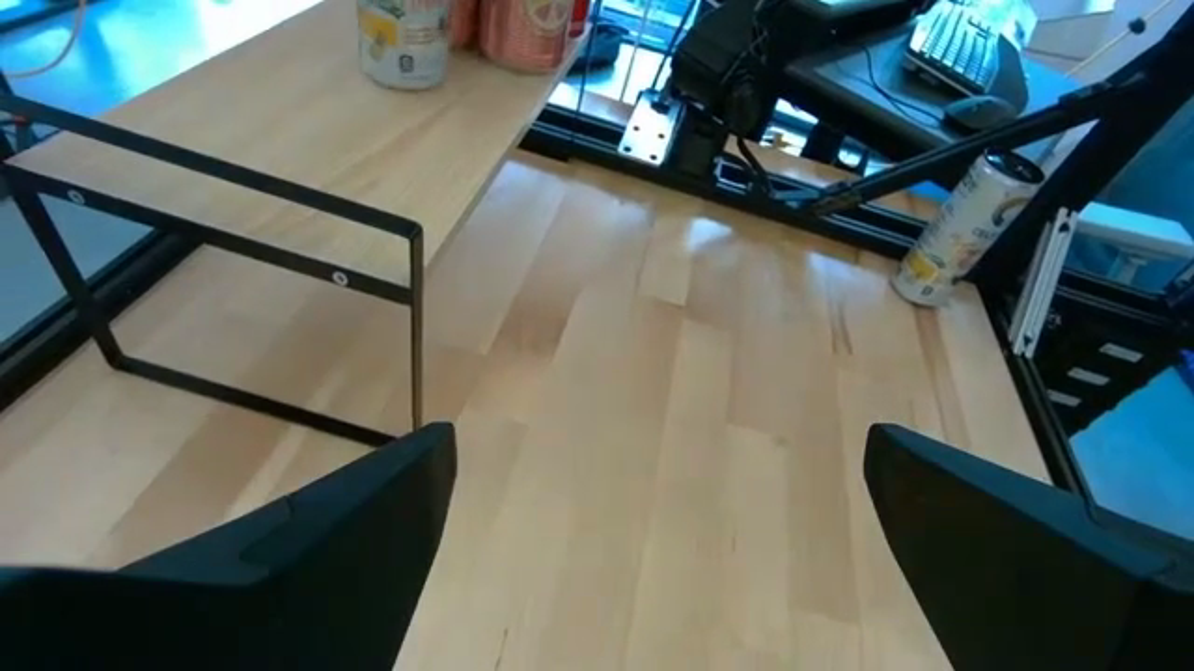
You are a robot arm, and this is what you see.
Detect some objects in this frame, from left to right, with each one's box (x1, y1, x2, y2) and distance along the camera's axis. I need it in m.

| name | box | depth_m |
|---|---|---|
| white beverage can | [358, 0, 450, 89] | 0.374 |
| white beverage can | [892, 149, 1045, 306] | 0.521 |
| black keyboard | [907, 2, 1000, 95] | 0.974 |
| black computer mouse | [944, 95, 1019, 132] | 0.805 |

